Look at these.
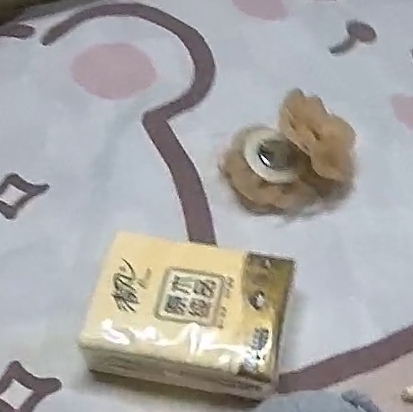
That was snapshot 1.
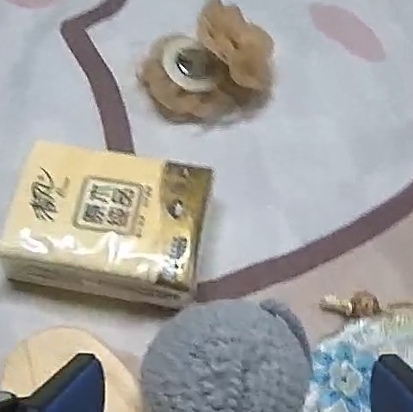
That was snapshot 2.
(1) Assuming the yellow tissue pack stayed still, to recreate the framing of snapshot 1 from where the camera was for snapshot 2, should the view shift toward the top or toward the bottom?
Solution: Toward the top
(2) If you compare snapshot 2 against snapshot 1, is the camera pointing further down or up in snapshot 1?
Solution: Up
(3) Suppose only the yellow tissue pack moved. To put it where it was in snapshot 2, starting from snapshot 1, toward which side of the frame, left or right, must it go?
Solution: Left
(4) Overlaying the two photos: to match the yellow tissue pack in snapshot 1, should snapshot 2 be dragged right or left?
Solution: Right
